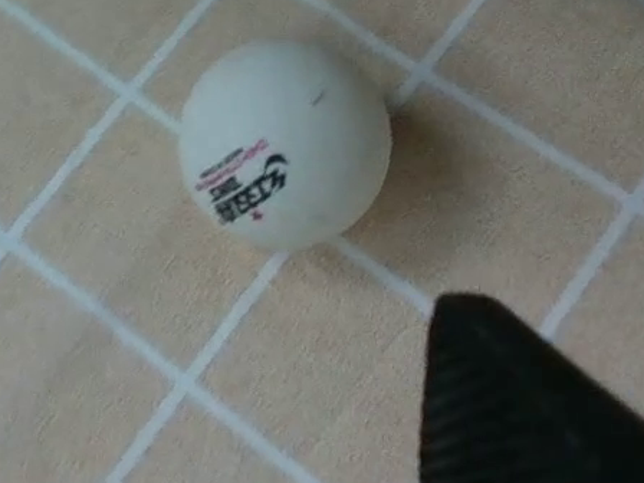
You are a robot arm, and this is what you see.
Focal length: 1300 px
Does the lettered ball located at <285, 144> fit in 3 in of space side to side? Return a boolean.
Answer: true
